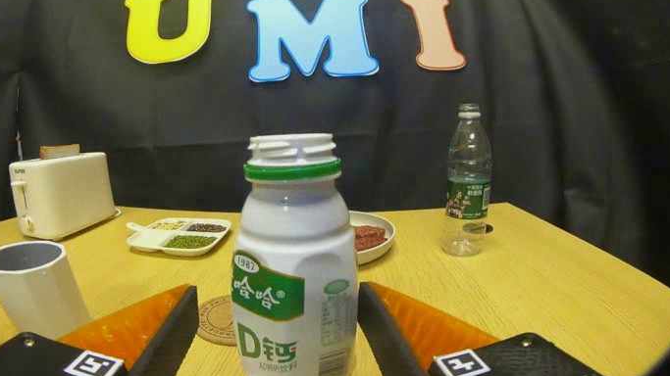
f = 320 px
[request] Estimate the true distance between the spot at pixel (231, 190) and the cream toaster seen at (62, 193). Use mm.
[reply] 421 mm
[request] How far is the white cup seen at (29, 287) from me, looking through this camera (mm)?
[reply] 128 mm
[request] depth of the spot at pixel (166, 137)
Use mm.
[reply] 738 mm
